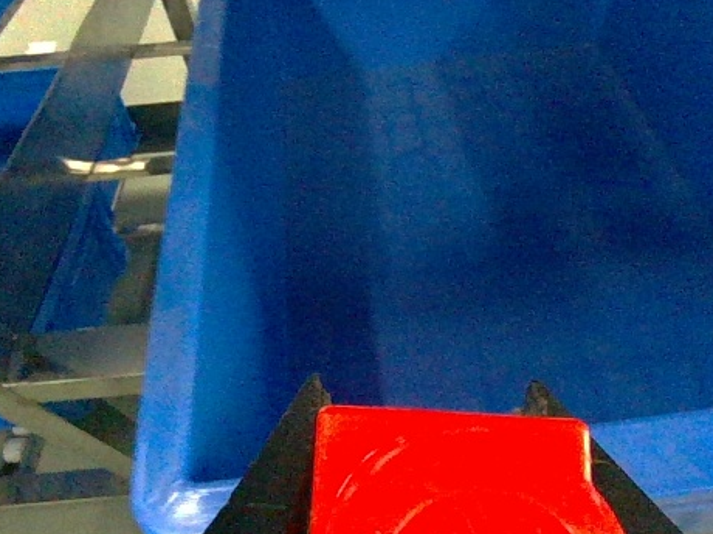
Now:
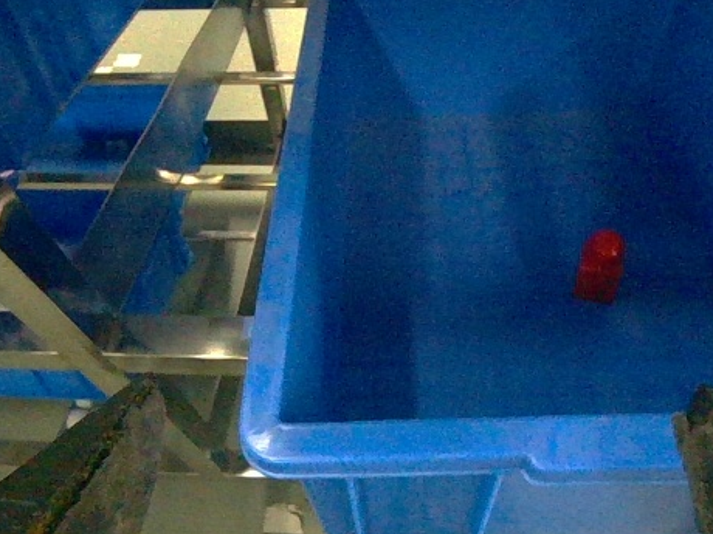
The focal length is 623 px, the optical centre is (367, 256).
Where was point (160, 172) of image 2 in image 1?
[66, 163]
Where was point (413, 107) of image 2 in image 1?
[349, 61]
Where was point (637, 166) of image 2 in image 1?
[607, 103]
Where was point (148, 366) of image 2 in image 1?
[60, 393]
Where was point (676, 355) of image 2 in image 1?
[678, 313]
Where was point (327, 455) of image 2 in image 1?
hidden
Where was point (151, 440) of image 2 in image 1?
on the gripper
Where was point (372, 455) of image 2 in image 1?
hidden
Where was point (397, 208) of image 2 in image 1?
[342, 176]
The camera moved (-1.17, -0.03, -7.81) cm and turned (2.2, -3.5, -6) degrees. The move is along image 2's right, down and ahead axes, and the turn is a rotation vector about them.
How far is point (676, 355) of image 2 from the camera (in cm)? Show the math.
In image 1: (678, 313)
Lens distortion: small
Without the rotation = (678, 313) rotated by (-2.2, 3.5, 6) degrees = (720, 375)
Disparity in x = 720 - 676 = 44 px
Pixels from centre = 720 - 367 = 353 px
Depth = (focal length * move right - pixels from centre * move ahead) / disparity = (623 * (-1.17) - 353 * (-7.81)) / 44 = (-728.91 - (-2756.93)) / 44 = 2028.02 / 44 = 46.1 cm
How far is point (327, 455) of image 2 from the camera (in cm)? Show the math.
In image 1: hidden, so can't triangulate
Estimated depth ≈ 24.8 cm
